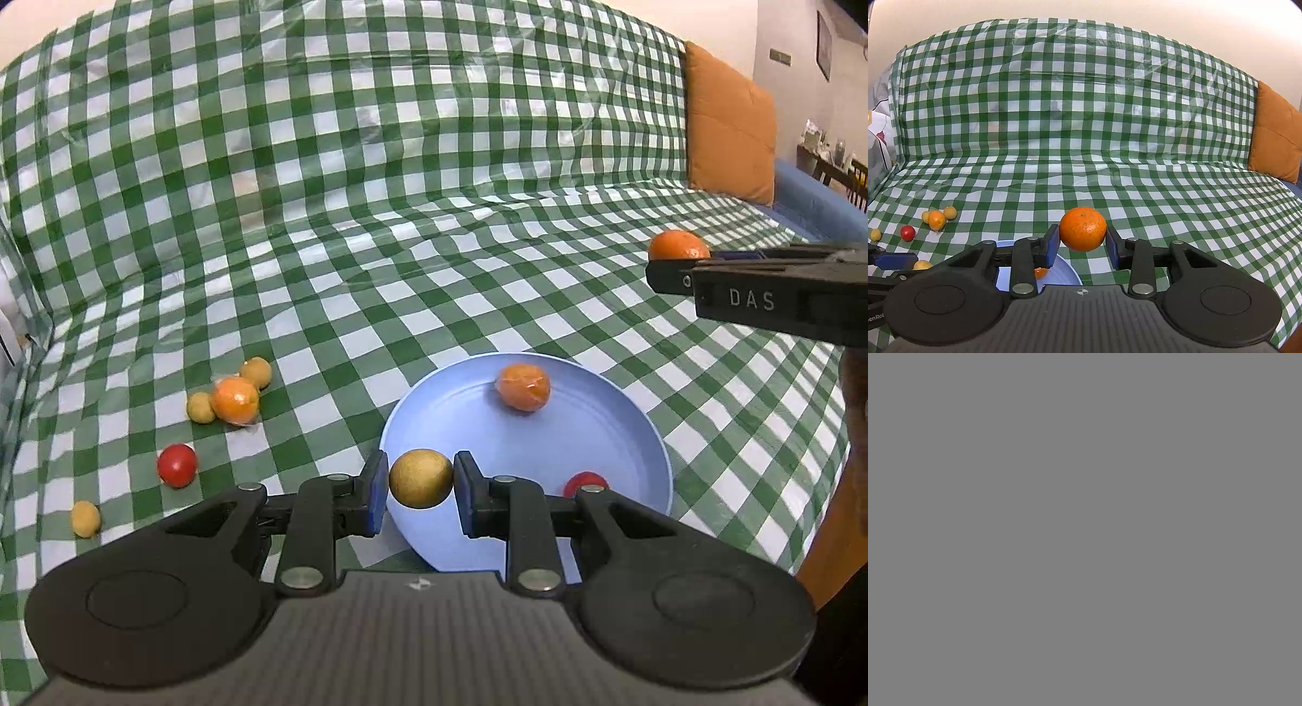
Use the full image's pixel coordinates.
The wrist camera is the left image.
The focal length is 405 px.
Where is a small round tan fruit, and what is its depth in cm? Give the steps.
Location: (421, 480)
Edges: (421, 449), (421, 509)
Size in pixels = 509 - 449 = 60 px
Real size ≈ 2.2 cm
Distance from the camera = focal length · real size / size in pixels = 405 · 2.2 / 60 = 14.9 cm
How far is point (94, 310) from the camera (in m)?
0.40
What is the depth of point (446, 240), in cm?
49.4
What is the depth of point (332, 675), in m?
0.04
